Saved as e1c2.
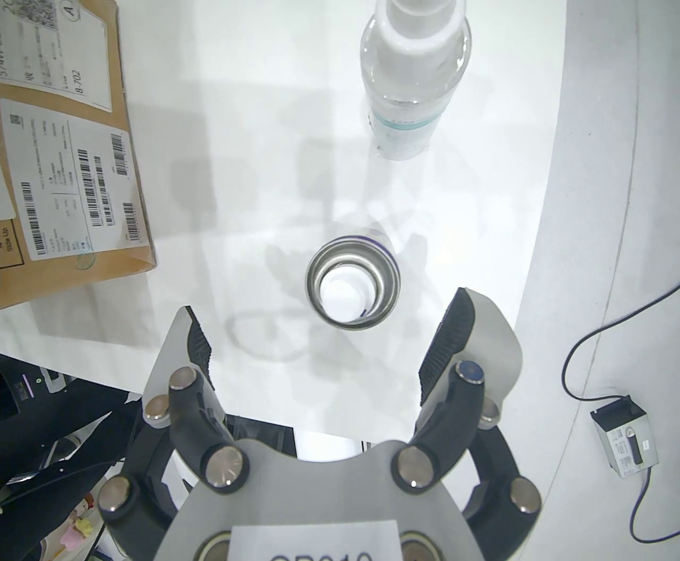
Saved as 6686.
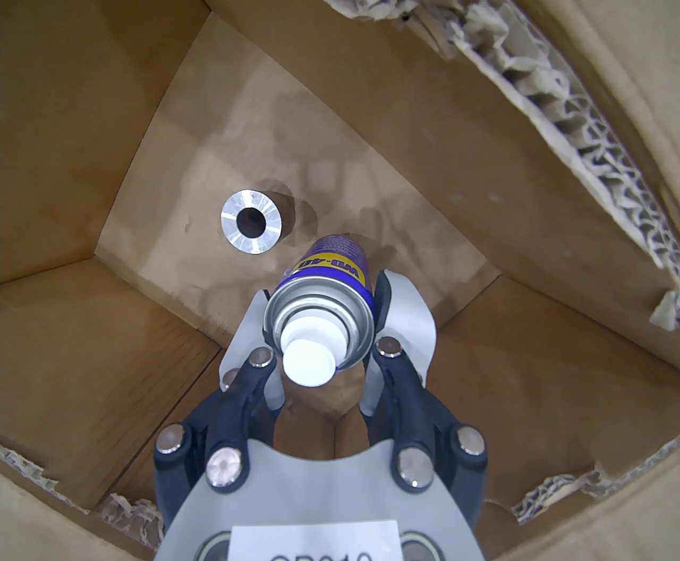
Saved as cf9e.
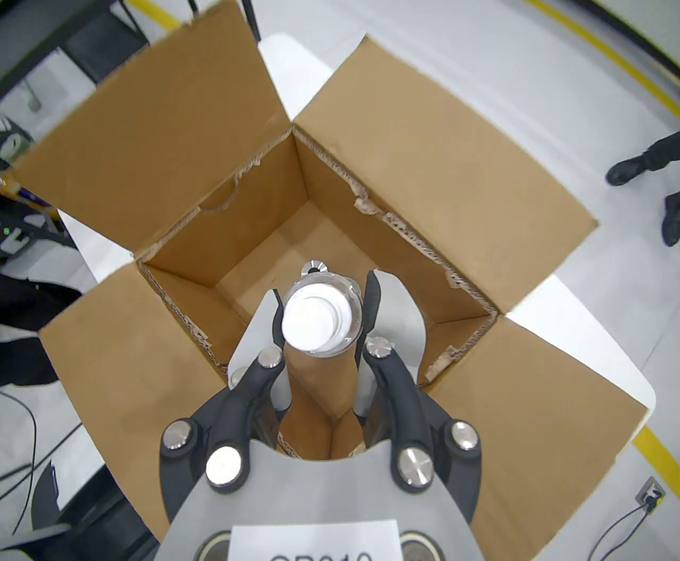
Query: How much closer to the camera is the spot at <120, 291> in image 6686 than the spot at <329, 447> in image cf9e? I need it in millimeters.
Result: 77 millimetres
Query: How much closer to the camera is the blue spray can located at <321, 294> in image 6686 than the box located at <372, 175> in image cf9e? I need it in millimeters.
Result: 173 millimetres
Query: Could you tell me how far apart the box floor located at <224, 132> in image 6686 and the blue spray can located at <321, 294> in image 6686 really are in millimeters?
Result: 164 millimetres
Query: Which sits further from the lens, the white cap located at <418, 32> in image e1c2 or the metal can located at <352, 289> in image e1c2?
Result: the metal can
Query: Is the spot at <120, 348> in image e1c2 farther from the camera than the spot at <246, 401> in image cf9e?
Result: yes
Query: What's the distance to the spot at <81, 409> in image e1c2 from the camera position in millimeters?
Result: 763 millimetres
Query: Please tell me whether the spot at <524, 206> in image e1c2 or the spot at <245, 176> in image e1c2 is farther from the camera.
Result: the spot at <245, 176> in image e1c2
